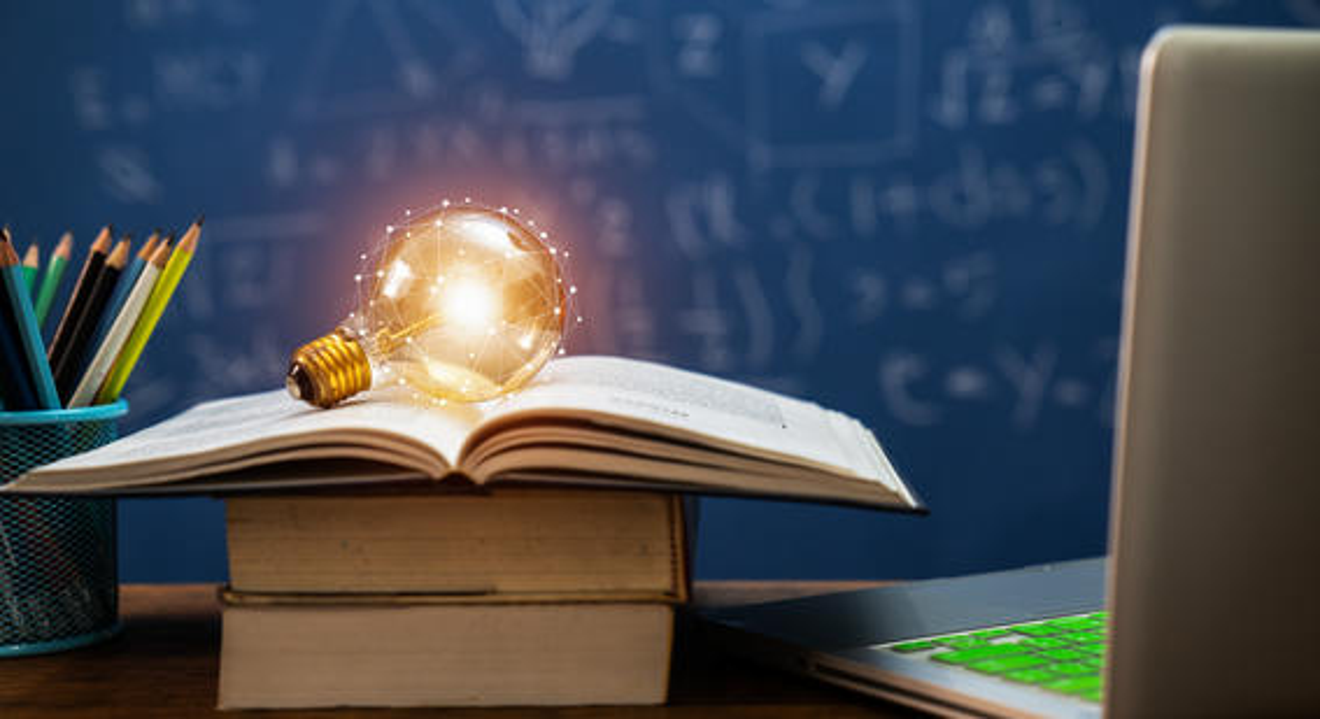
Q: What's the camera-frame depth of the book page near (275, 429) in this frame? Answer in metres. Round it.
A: 0.74 m
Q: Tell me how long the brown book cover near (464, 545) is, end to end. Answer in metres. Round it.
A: 0.18 m
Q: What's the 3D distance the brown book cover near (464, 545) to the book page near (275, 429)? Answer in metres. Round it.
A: 0.09 m
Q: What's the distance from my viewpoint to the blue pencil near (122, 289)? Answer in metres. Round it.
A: 0.92 m
